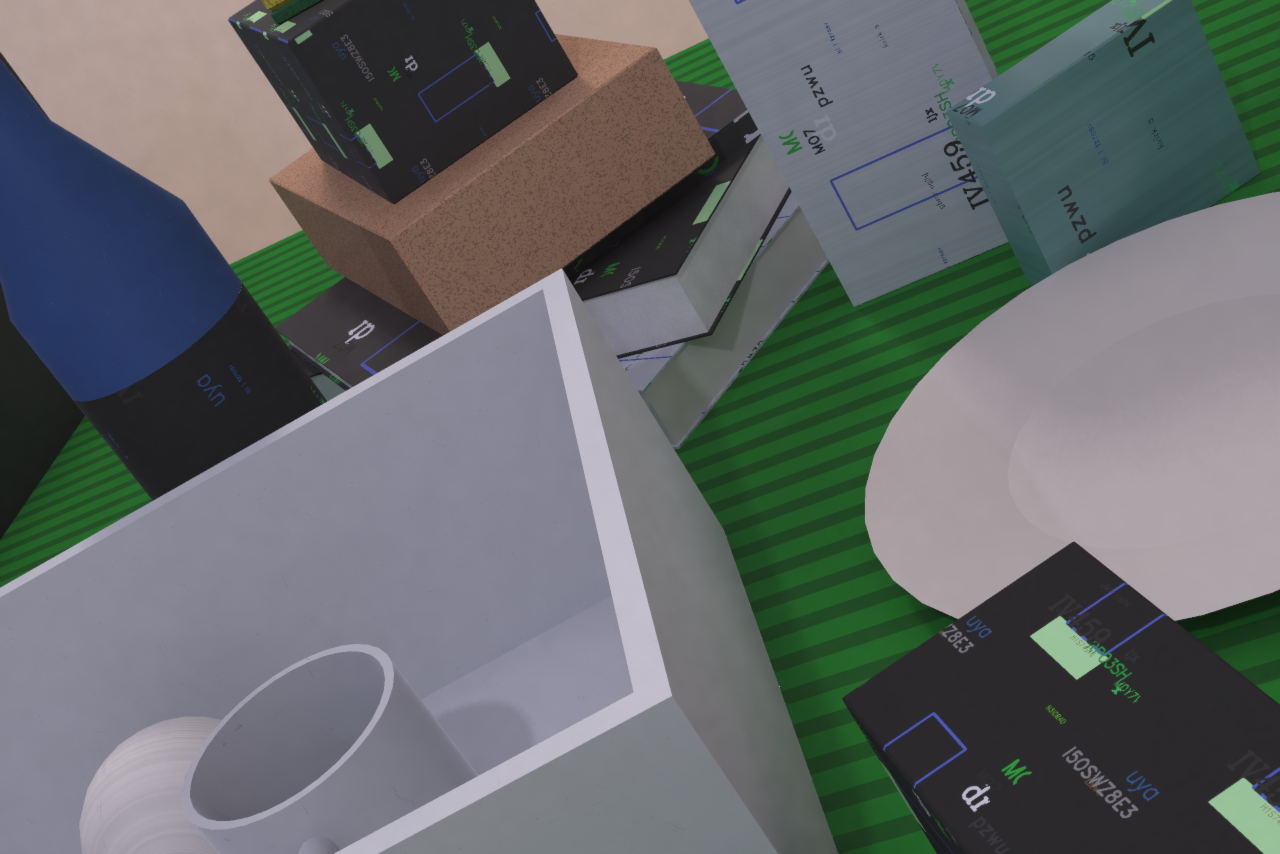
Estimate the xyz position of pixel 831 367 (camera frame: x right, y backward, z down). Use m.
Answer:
(0.076, -0.738, -0.024)

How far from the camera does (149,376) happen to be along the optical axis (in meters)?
0.66

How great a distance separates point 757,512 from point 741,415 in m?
0.07

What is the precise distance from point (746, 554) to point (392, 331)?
220mm

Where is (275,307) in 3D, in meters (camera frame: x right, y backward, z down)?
(-0.230, -1.165, -0.075)

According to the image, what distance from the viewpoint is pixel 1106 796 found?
372mm

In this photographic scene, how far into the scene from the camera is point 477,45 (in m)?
0.75

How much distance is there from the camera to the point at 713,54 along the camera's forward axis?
1132 millimetres

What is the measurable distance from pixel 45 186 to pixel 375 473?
152 mm

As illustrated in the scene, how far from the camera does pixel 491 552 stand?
2.172 feet

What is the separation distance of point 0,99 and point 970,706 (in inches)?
16.12

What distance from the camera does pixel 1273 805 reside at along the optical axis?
1.144 ft

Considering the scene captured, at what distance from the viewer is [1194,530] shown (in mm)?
540

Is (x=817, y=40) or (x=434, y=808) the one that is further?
(x=817, y=40)

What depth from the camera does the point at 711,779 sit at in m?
0.41

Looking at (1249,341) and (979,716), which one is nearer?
(979,716)

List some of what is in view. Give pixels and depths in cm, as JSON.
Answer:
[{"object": "box", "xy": [510, 191], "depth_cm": 74.0}]
